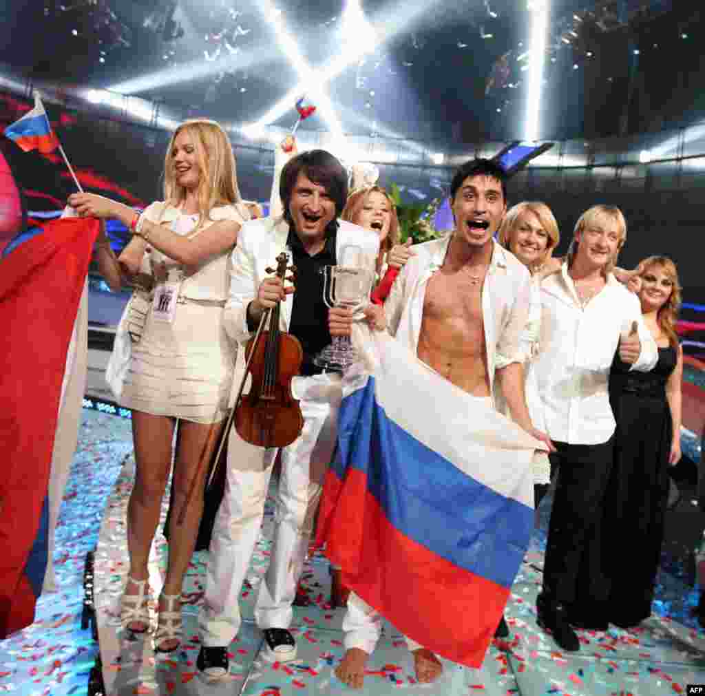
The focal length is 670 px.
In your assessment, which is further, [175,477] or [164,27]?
[164,27]

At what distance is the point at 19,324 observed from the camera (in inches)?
96.6

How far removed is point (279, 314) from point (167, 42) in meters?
8.41

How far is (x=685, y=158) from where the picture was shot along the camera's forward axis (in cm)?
841

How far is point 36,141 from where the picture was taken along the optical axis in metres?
2.89

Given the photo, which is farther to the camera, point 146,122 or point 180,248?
point 146,122

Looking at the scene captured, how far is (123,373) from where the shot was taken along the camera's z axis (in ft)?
9.57

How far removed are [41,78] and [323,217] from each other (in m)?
8.13

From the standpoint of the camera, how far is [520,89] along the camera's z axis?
976 centimetres

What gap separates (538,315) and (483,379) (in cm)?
41

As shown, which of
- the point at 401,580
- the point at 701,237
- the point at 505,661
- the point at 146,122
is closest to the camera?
the point at 401,580

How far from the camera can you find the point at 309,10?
368 inches

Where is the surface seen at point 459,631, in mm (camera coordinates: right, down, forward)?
(400, 1060, 2521)

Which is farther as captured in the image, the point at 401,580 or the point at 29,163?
the point at 29,163

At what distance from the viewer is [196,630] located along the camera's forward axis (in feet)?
9.79

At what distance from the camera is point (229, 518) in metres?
2.64

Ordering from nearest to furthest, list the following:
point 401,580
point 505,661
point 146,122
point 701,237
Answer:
point 401,580
point 505,661
point 701,237
point 146,122

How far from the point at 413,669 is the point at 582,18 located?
339 inches

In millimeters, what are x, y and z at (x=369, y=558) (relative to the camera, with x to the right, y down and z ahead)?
(66, 824, 2641)

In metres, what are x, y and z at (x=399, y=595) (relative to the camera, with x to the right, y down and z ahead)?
(0.18, 0.94, 2.55)

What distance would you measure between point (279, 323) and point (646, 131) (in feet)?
27.1

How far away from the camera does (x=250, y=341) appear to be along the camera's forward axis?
2.60 metres

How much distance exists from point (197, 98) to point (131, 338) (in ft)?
26.3
